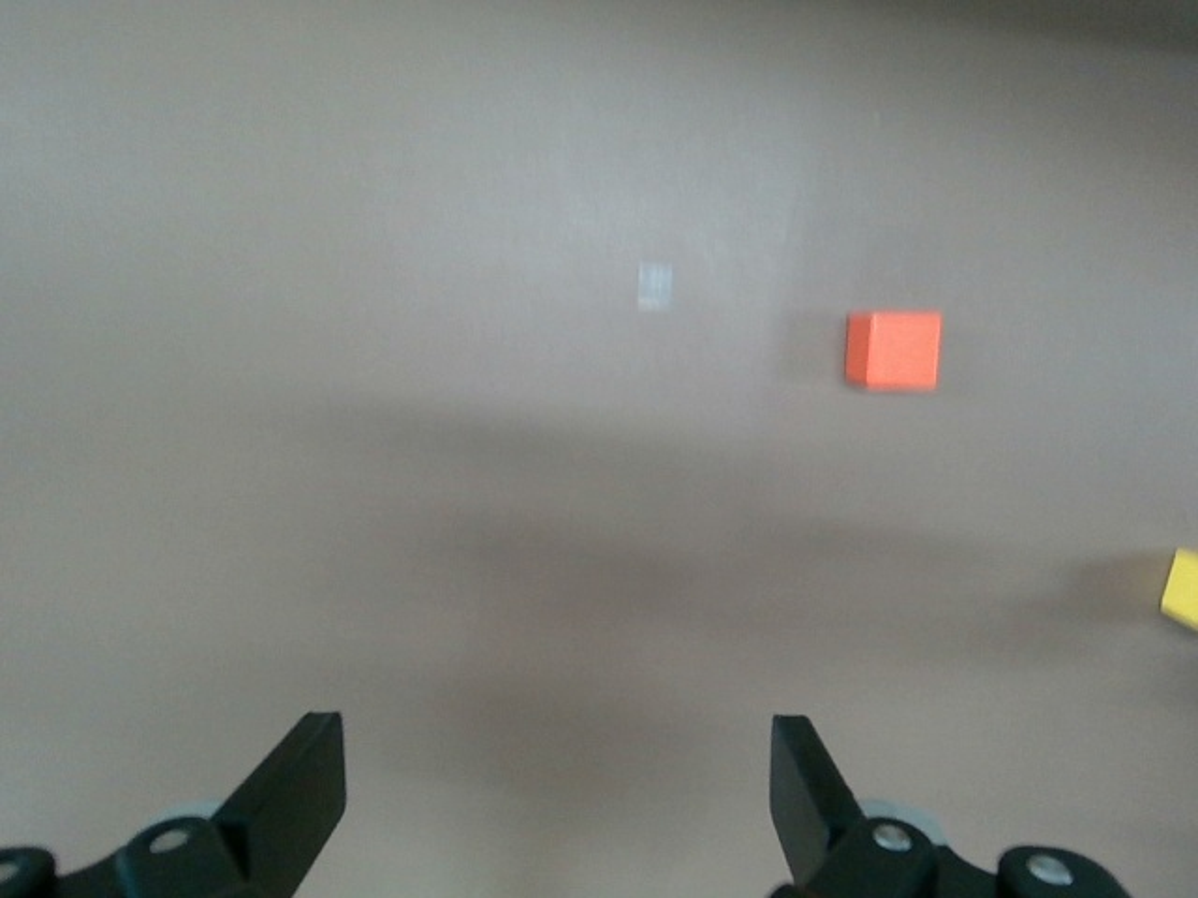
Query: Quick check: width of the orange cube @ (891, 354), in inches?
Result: 2.4 in
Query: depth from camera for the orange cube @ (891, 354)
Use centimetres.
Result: 50.4 cm
